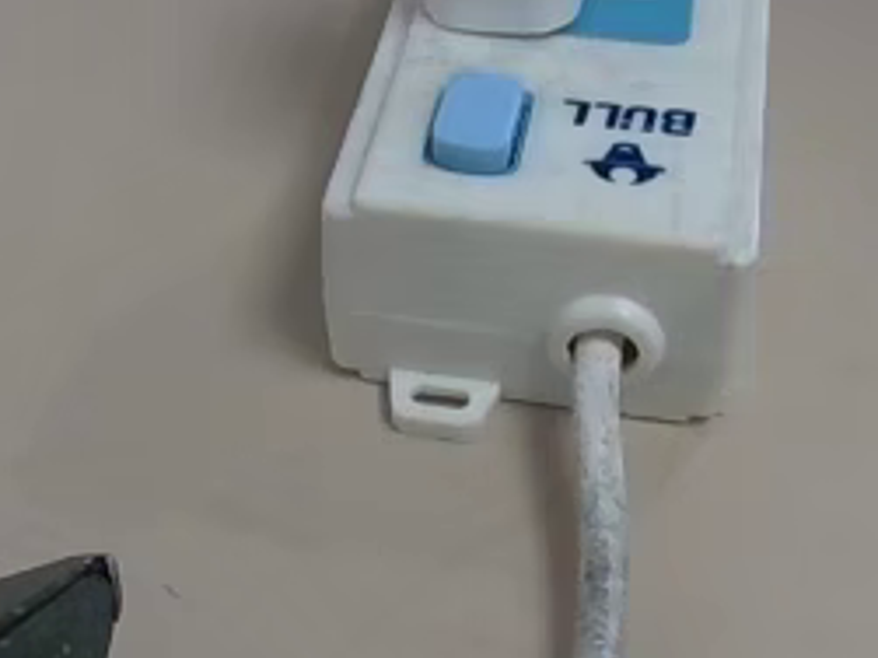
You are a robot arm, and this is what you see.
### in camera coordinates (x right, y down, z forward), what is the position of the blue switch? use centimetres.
0.6, -4.9, 18.1

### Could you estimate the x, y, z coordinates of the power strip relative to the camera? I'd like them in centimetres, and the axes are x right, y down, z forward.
1.2, -4.0, 17.9

